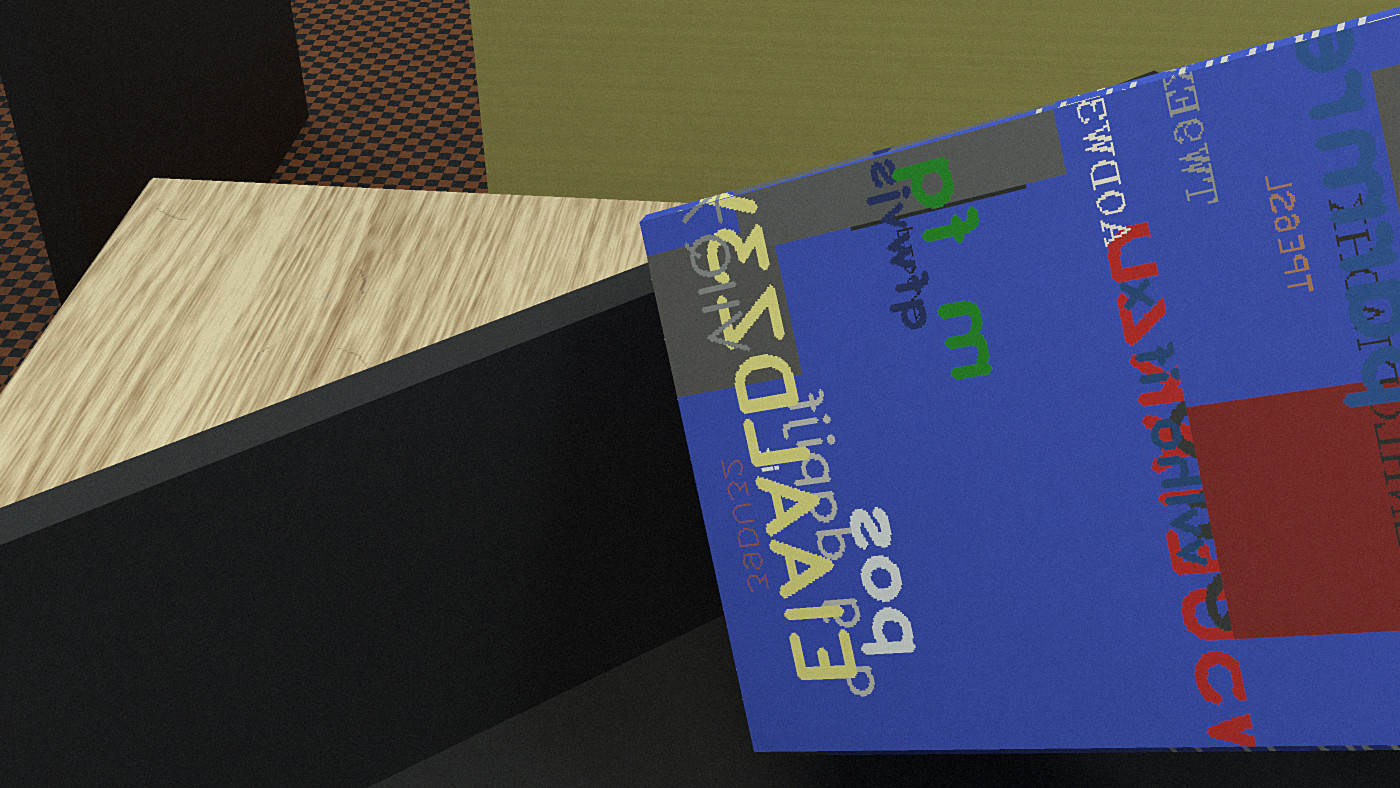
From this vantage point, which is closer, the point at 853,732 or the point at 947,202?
the point at 947,202

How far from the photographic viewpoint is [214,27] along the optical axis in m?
2.08

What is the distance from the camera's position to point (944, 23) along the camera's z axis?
0.80 m

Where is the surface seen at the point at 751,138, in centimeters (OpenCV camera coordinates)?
(2.2, -11.2, 84.4)

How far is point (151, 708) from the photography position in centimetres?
27.4

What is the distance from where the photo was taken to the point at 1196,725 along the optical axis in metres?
0.22

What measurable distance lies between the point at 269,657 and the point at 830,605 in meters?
0.09

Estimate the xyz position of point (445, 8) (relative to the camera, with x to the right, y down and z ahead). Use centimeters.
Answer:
(-35.0, -53.0, 265.7)

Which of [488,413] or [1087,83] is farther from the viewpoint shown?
[1087,83]

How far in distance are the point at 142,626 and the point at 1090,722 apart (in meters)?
0.13

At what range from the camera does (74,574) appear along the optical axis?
255 millimetres

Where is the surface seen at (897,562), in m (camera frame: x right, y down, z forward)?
(0.025, 0.021, 0.244)

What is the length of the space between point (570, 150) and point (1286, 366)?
2.207ft

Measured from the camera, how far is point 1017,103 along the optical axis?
81.8 cm

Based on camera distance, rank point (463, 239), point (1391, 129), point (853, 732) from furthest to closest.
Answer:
point (463, 239) > point (853, 732) > point (1391, 129)

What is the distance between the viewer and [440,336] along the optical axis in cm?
41.4

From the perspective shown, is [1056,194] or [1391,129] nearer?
[1391,129]

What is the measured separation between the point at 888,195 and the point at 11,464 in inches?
8.62

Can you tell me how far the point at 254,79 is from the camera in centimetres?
220.7

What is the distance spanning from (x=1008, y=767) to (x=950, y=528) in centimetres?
8.4

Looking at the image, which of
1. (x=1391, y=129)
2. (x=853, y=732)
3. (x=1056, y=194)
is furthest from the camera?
(x=853, y=732)

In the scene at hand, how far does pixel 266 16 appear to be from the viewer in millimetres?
2234
